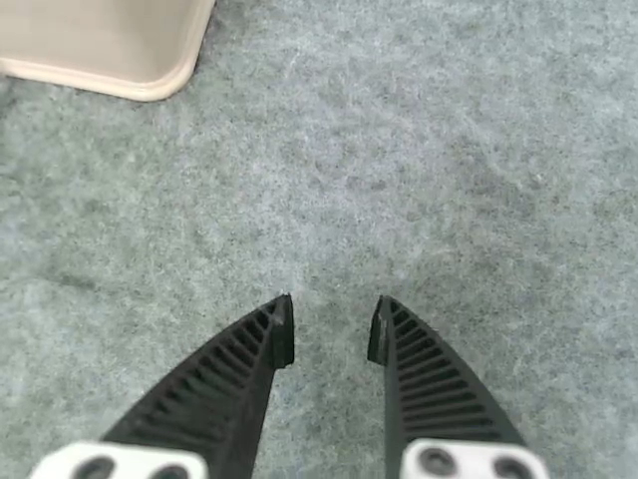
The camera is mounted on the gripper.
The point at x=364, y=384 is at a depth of 6.1 in.
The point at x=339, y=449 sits 5.8 in from the camera.
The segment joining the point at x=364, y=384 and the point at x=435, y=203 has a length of 2.9 in.
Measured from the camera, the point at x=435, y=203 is 6.9 in away.
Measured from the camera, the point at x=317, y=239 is 6.7 in away.
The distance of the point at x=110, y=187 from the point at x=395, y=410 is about 5.4 in.
